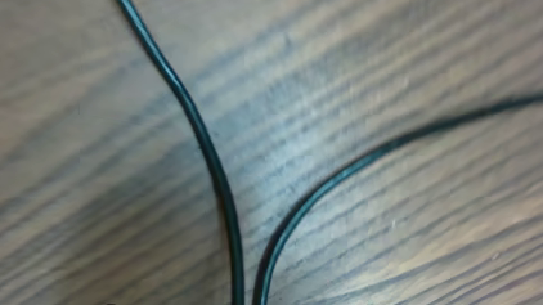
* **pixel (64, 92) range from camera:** 16 centimetres
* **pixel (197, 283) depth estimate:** 16 centimetres
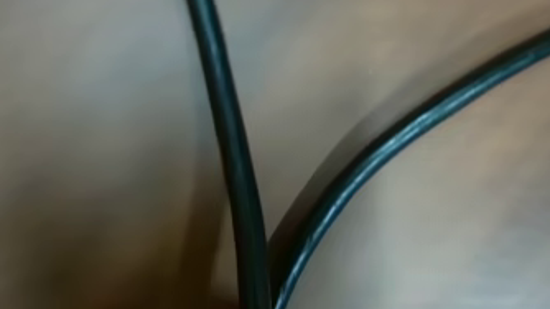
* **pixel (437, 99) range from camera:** 10 centimetres
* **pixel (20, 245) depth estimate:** 9 centimetres
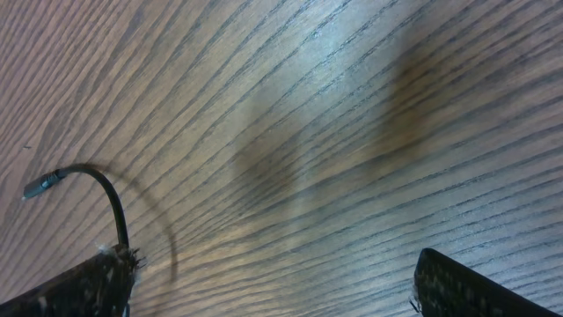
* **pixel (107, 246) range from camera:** 21 centimetres
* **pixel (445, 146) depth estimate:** 12 centimetres
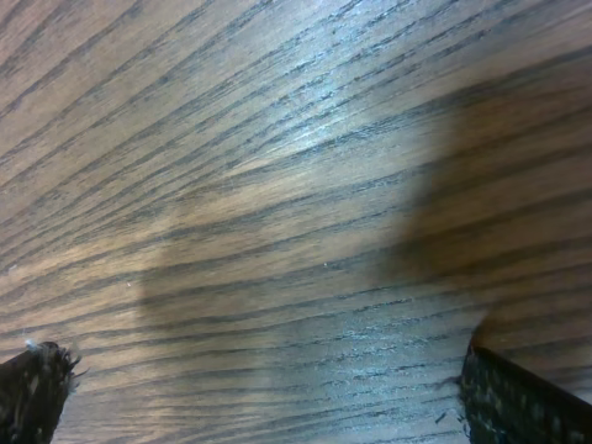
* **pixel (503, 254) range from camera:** 9 centimetres
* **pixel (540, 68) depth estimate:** 8 centimetres
